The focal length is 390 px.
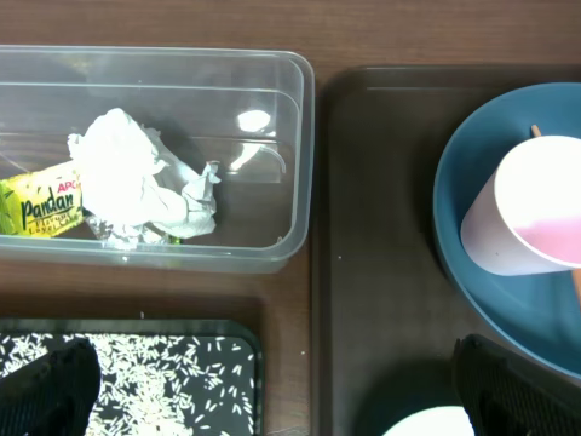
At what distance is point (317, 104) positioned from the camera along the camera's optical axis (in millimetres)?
338

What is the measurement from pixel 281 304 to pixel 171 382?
94 mm

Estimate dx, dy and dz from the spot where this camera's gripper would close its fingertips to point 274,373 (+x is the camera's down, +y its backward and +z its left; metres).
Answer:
(0.075, -0.179, 0.006)

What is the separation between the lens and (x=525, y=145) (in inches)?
8.92

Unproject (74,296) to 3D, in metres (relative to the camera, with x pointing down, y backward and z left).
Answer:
(0.060, -0.294, 0.166)

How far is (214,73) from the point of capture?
0.846 ft

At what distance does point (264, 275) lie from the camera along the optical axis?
29.6cm

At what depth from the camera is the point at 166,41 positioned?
0.371 m

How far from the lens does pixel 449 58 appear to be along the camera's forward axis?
14.05 inches

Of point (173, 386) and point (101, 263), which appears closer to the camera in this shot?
point (173, 386)

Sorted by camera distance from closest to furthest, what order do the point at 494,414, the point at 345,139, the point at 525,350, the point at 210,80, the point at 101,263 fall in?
the point at 494,414
the point at 525,350
the point at 210,80
the point at 101,263
the point at 345,139

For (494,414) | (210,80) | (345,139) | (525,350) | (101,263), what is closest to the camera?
(494,414)

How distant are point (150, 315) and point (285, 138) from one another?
6.82 inches

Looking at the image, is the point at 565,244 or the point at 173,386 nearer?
the point at 565,244

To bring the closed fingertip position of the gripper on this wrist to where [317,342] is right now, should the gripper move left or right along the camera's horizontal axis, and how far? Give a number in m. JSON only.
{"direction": "right", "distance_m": 0.024}

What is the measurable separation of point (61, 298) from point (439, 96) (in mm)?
350

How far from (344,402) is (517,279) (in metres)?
0.151

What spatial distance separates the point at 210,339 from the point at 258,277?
5.6cm

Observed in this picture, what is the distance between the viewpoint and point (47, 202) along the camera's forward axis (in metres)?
0.301

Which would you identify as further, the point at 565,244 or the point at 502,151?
the point at 502,151

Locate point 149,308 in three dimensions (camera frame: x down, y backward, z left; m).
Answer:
(0.068, -0.290, 0.106)

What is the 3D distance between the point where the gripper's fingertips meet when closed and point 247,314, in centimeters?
19.8

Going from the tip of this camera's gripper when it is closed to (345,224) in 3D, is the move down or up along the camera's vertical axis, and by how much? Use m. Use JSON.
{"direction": "up", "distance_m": 0.029}

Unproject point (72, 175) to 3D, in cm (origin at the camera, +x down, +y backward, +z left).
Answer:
(-3.4, -30.5, 17.5)

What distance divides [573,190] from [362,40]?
0.716 feet

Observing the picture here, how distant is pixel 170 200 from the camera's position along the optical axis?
0.835 feet

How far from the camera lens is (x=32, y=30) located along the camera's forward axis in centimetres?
37.9
